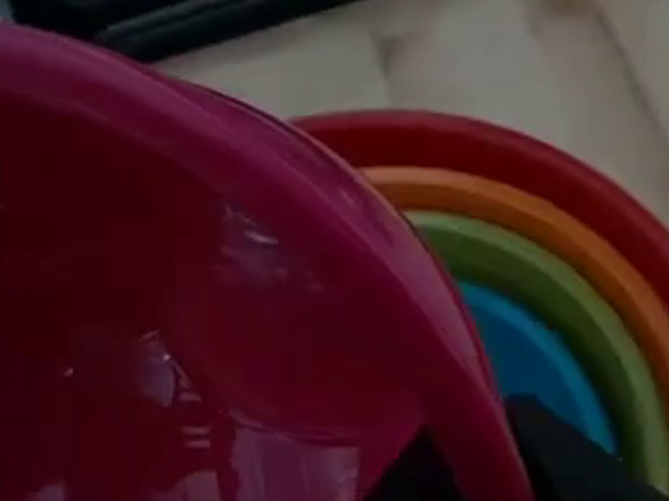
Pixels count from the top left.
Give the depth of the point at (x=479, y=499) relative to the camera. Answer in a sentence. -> The depth is 7.3 centimetres.
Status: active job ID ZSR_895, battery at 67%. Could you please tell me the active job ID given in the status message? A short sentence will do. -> The active job ID is ZSR_895.
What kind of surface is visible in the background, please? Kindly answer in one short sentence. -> It is a pale, light-beige surface that looks like wood.
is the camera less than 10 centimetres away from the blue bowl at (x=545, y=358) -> no
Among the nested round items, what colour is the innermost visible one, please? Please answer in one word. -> Blue
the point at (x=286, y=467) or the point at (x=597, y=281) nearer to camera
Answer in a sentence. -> It's the point at (x=286, y=467).
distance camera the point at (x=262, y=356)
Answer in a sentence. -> The depth is 13.5 centimetres.
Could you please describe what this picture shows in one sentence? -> A large, shiny magenta-pink bowl fills much of the view in front of a set of nested, differently coloured round bowls.
